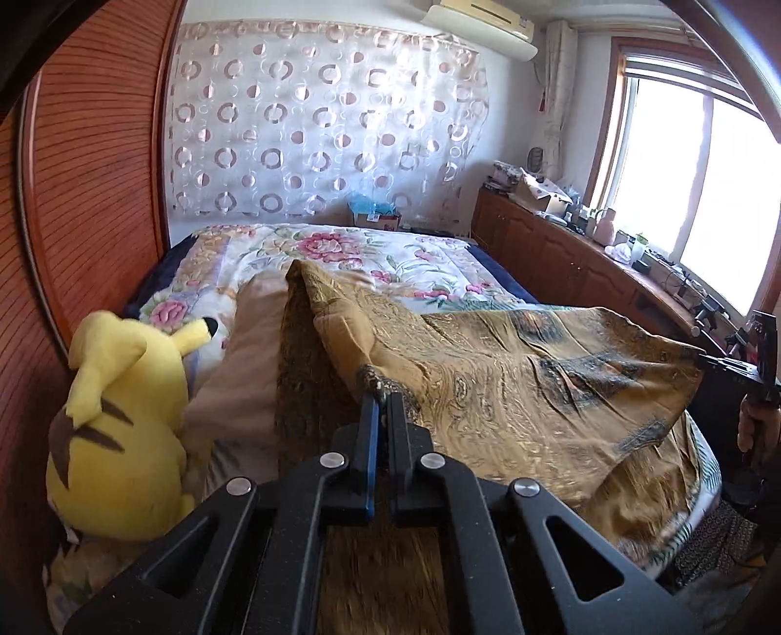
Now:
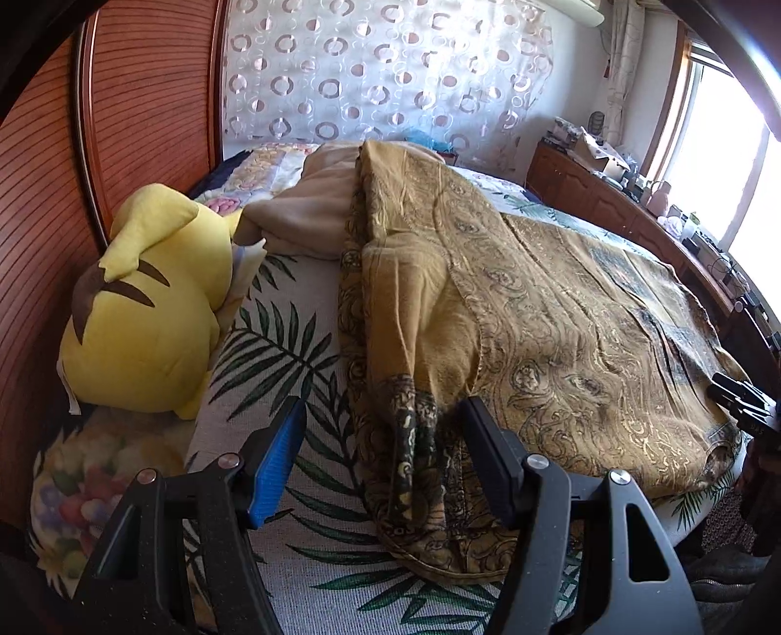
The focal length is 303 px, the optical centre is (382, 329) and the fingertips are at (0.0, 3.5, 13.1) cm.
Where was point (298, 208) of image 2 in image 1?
[230, 409]
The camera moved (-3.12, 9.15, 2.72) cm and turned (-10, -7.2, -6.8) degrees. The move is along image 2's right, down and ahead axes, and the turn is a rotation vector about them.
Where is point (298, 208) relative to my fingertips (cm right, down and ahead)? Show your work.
Match in image 1: (230, 409)
Lens distortion: too large to triangulate
Estimated depth: about 18.7 cm
Right of the camera: about -5.7 cm
Down from the camera: about -8.1 cm
Offset = (right, down, depth) - fingertips = (-5.7, -8.1, 18.7) - (0.0, 3.5, 13.1) = (-5.7, -11.6, 5.6) cm
Between the fingers? no
